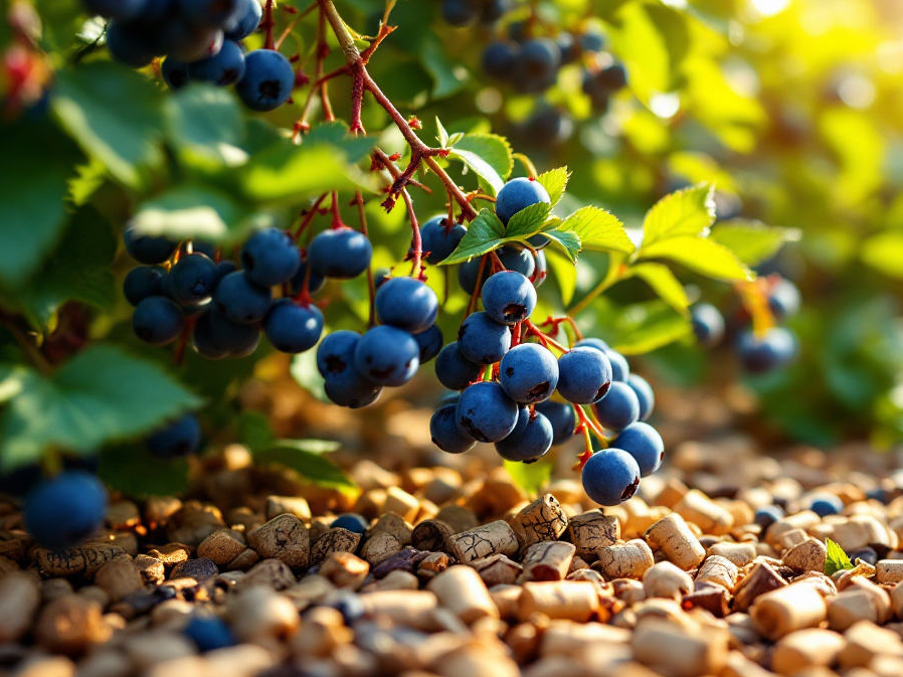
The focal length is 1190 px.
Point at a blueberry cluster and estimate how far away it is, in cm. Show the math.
Pixel: (382, 345)
Edge pixels: (328, 397), (433, 293)
Apparent size = sqrt((433 - 328)**2 + (397 - 293)**2) = 148 px
True size ~ 3.5 cm
Depth = focal length * true size / apparent size = 1190 * 3.5 / 148 = 28.1 cm
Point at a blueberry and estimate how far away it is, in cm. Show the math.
Pixel: (64, 510)
Edge pixels: (31, 534), (104, 485)
Apparent size = sqrt((104 - 31)**2 + (534 - 485)**2) = 88 px
True size ~ 1.9 cm
Depth = focal length * true size / apparent size = 1190 * 1.9 / 88 = 25.7 cm
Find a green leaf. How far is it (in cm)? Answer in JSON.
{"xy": [76, 401], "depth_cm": 24.9}
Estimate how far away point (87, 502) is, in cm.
25.3
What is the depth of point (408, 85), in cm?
35.9
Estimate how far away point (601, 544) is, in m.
0.324
